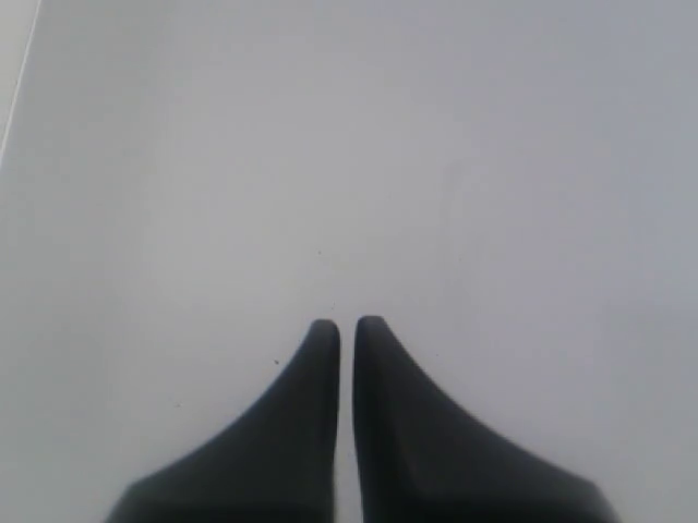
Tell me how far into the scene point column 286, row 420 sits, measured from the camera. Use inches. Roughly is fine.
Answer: 3
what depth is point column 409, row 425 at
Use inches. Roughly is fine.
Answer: 3
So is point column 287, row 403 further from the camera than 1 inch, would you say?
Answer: yes
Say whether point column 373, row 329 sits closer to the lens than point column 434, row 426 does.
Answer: no
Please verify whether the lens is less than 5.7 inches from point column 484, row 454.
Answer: yes
